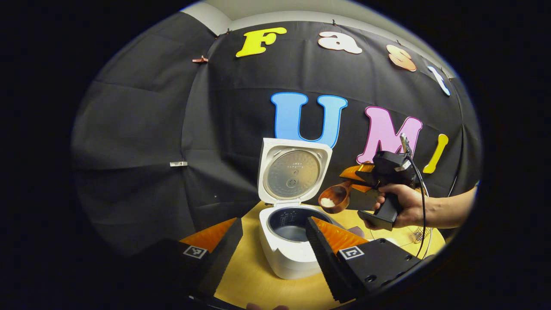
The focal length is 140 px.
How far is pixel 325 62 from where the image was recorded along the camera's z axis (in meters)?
0.451

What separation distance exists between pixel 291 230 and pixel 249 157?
43.5 cm

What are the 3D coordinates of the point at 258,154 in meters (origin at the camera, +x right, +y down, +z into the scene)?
(-0.081, -0.024, 0.666)

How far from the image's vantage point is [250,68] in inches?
21.66

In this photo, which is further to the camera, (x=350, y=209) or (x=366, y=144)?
(x=350, y=209)

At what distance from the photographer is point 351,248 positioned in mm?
63

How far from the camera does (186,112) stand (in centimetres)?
59.8

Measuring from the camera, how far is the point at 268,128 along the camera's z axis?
0.608 metres

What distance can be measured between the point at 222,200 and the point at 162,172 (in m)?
0.408

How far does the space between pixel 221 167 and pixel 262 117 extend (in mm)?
390

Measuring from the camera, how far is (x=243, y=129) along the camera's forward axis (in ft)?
2.123

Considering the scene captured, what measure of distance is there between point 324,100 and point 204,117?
2.019 ft

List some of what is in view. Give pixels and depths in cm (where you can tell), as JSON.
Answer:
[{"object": "round wooden table", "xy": [249, 275]}, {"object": "dark inner pot", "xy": [295, 225], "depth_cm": 46.4}, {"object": "white rice cooker", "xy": [286, 258], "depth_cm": 19.3}, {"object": "wooden spoon", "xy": [333, 198]}]

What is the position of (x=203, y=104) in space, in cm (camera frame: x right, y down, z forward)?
(-40.1, -34.7, 64.2)

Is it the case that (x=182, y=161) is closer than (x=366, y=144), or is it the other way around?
(x=366, y=144)

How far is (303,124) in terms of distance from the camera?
0.561 metres

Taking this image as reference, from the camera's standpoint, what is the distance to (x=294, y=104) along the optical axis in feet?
1.792

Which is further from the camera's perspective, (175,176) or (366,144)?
(175,176)
